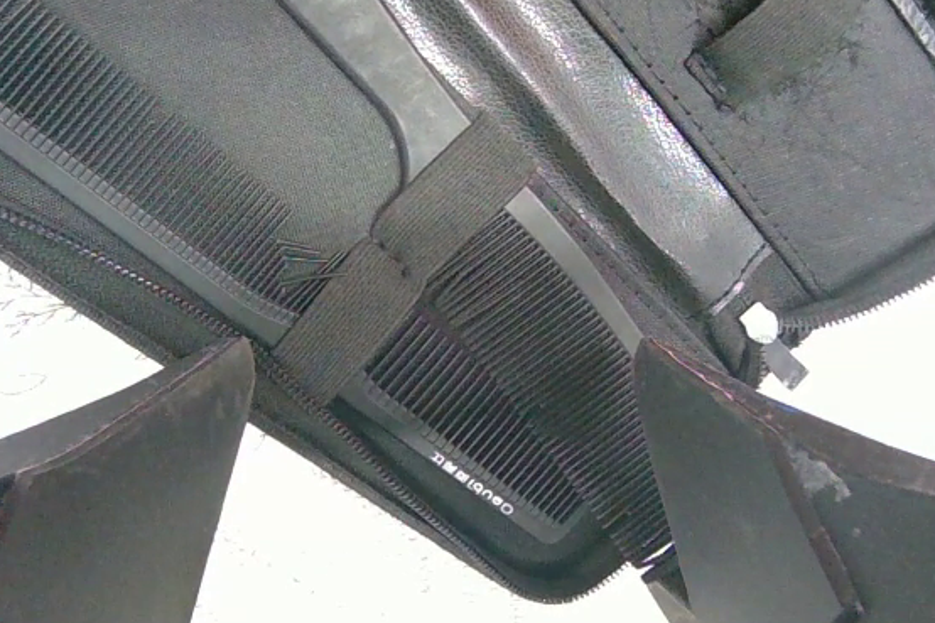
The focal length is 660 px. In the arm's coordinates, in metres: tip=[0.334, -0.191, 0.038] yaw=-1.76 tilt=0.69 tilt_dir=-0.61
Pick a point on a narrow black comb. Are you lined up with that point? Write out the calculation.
Narrow black comb: at (7, 68)
Going straight down, the gripper lands at: (429, 340)
Error right in the image ~ -0.083 m
Error up in the image ~ 0.061 m
Image right, in the arm's axes = (cos(yaw), sin(yaw)) = (cos(-1.76), sin(-1.76)) = (-0.188, -0.982)
Image up, in the arm's axes = (-sin(yaw), cos(yaw)) = (0.982, -0.188)
Move = error right * image right + error up * image up = -0.083 * (-0.188, -0.982) + 0.061 * (0.982, -0.188) = (0.076, 0.070) m
Target = tip + move = (0.334, -0.191) + (0.076, 0.070) = (0.410, -0.121) m
Length of the move = sqrt(0.076**2 + 0.070**2) = 0.103 m
Lined up (within 0.02 m)? 0.103 >= 0.02, so no
